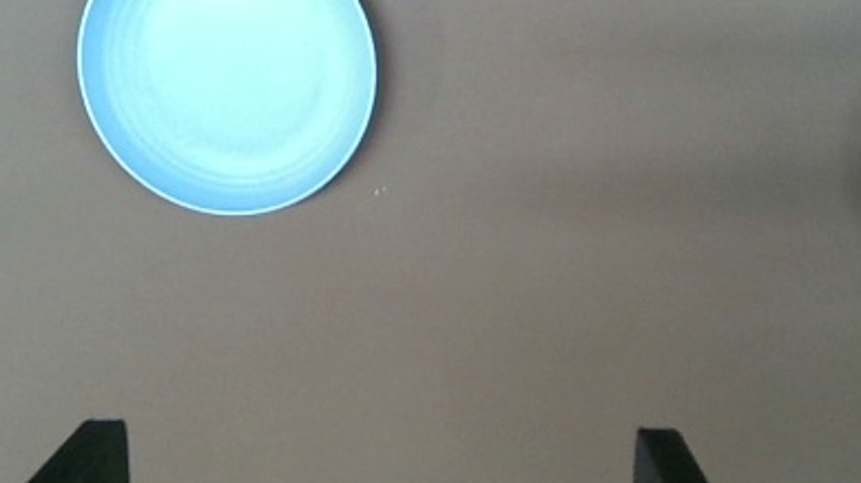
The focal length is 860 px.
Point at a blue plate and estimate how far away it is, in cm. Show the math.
Position in the image: (224, 60)
Edge pixels: (78, 65), (375, 65)
Size in pixels = 375 - 78 = 297 px
Physical size ≈ 19.5 cm
Depth = focal length × physical size / size in pixels = 860 × 19.5 / 297 = 56.5 cm
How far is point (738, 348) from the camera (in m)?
0.621
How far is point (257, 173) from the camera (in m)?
0.591
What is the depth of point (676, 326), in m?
0.619
